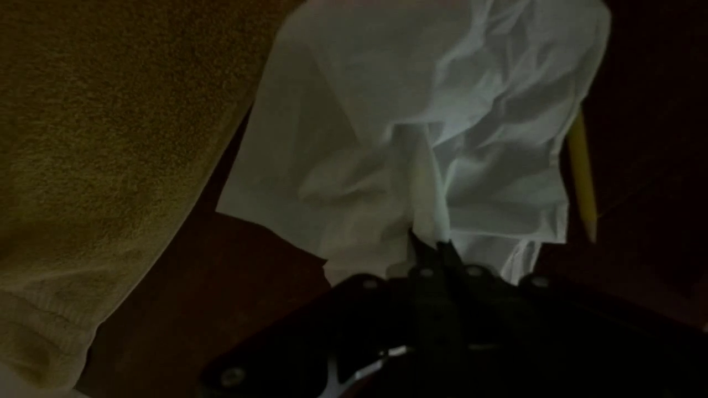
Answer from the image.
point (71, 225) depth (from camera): 27.1 cm
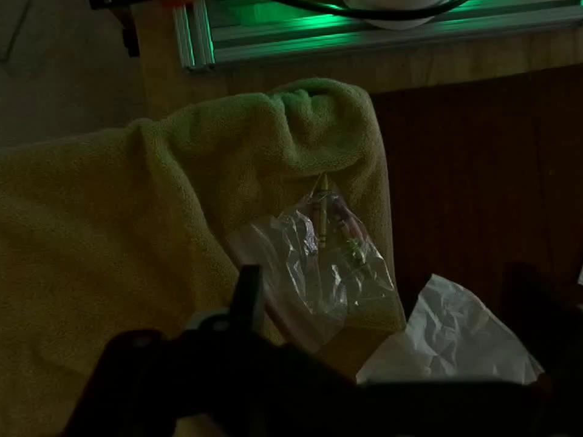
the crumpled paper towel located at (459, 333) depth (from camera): 51.8 cm
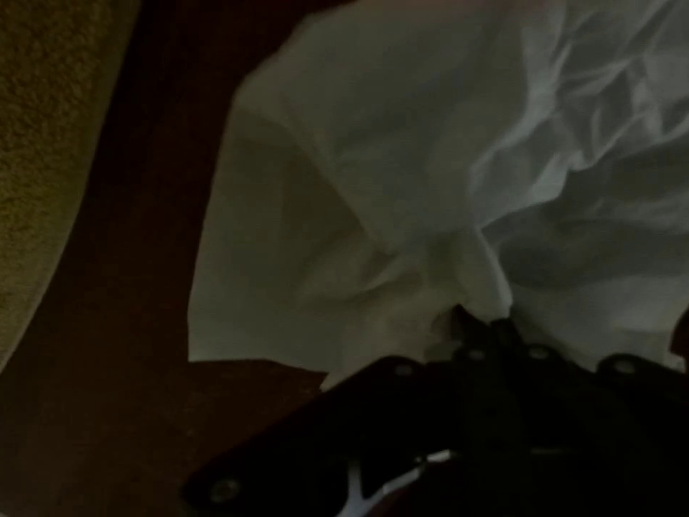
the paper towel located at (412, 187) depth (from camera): 14.4 cm
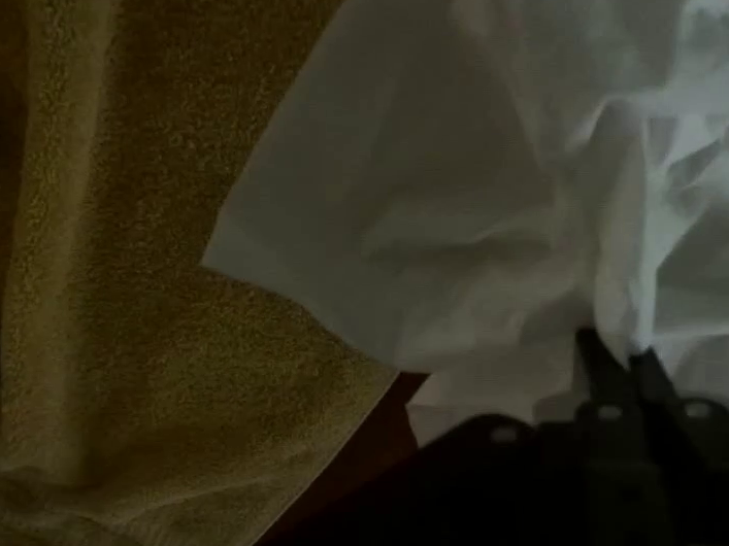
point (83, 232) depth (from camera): 35.4 cm
